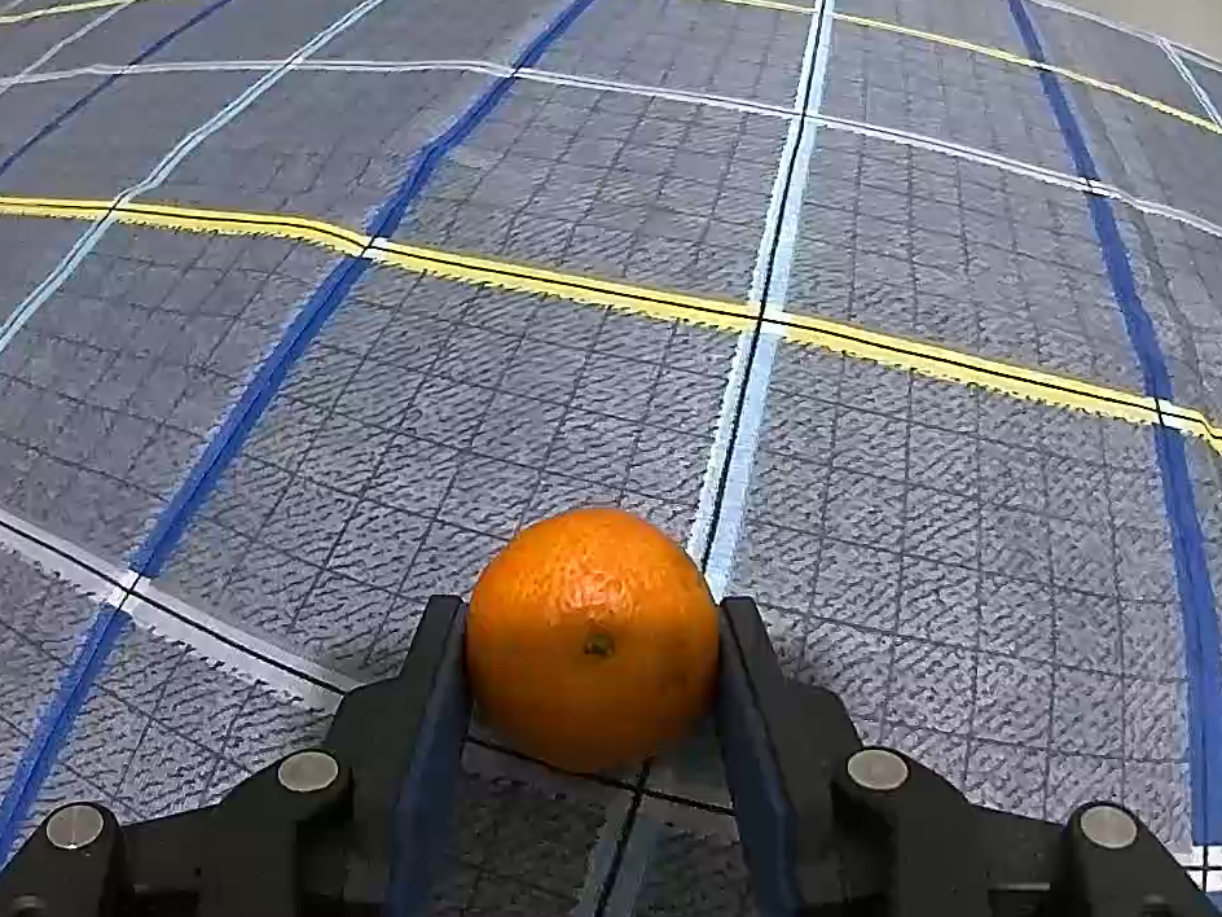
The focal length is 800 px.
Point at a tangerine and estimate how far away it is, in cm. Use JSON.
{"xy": [590, 624], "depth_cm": 10.2}
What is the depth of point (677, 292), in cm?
18.9
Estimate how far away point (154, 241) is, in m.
0.214
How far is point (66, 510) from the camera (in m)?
0.150
